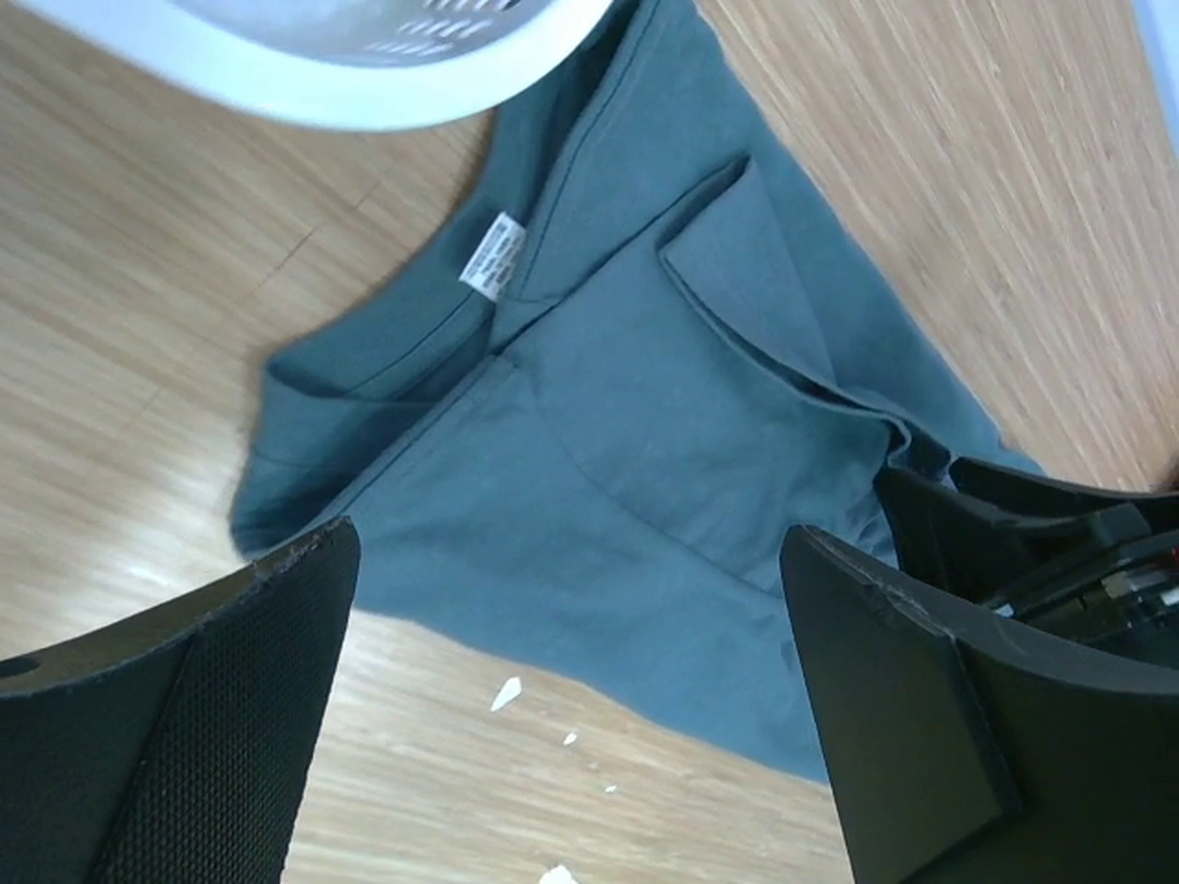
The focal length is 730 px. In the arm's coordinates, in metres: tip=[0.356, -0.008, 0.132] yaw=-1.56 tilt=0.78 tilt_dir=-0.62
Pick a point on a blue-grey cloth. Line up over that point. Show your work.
Blue-grey cloth: at (575, 465)
Where the gripper would land: (419, 429)
Gap right in the picture ~ 0.062 m
Gap up in the picture ~ -0.024 m
Picture right, in the arm's axes = (cos(yaw), sin(yaw)) = (cos(-1.56), sin(-1.56)) = (0.011, -1.000)
Picture up, in the arm's axes = (-sin(yaw), cos(yaw)) = (1.000, 0.011)
Move = gap right * picture right + gap up * picture up = 0.062 * (0.011, -1.000) + (-0.024) * (1.000, 0.011) = (-0.023, -0.062) m
Goal = tip + move = (0.356, -0.008) + (-0.023, -0.062) = (0.333, -0.070) m
Distance to move = sqrt((-0.023)**2 + (-0.062)**2) = 0.066 m
Lined up to begin with (within 0.02 m)? 0.066 >= 0.02, so no
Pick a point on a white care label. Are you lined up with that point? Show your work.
White care label: at (492, 262)
Where the gripper would land: (419, 429)
Gap right in the picture ~ 0.032 m
Gap up in the picture ~ 0.052 m
Picture right, in the arm's axes = (cos(yaw), sin(yaw)) = (cos(-1.56), sin(-1.56)) = (0.011, -1.000)
Picture up, in the arm's axes = (-sin(yaw), cos(yaw)) = (1.000, 0.011)
Move = gap right * picture right + gap up * picture up = 0.032 * (0.011, -1.000) + 0.052 * (1.000, 0.011) = (0.052, -0.031) m
Goal = tip + move = (0.356, -0.008) + (0.052, -0.031) = (0.408, -0.039) m
Distance to move = sqrt(0.052**2 + (-0.031)**2) = 0.061 m
Lined up (within 0.02 m)? 0.061 >= 0.02, so no
